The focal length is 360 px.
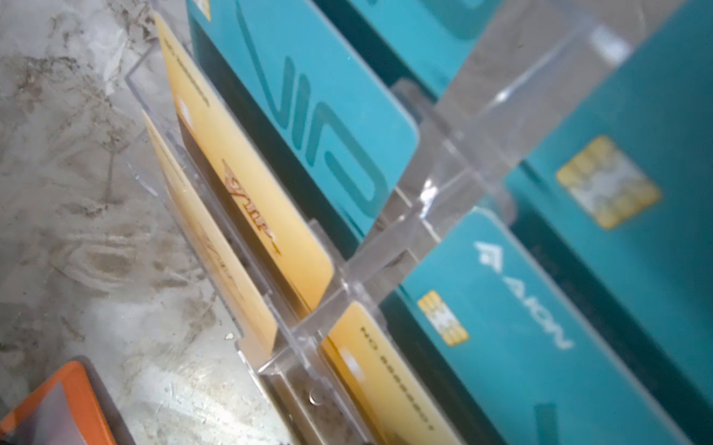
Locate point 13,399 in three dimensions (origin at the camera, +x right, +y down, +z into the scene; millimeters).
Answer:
(-174, 84, 162)

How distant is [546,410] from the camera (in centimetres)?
6.1

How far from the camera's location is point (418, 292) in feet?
0.25

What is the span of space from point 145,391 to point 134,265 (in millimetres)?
56

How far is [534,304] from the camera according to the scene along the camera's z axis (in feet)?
0.18

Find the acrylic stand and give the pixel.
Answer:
(475,163)

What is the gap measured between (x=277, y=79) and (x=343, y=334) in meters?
0.06

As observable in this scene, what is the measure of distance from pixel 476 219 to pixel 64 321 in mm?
202

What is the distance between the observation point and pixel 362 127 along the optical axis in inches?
2.68

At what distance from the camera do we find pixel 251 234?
11.9 cm

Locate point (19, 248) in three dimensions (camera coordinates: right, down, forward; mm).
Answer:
(-180, 13, 178)

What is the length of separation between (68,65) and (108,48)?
2.6 centimetres

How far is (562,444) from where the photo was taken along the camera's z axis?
6.2 cm

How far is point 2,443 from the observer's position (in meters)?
0.14

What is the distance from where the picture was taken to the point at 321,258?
8.1cm

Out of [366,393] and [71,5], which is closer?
[366,393]

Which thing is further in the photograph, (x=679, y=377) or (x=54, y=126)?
(x=54, y=126)

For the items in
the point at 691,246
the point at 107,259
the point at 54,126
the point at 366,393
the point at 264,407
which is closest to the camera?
the point at 691,246
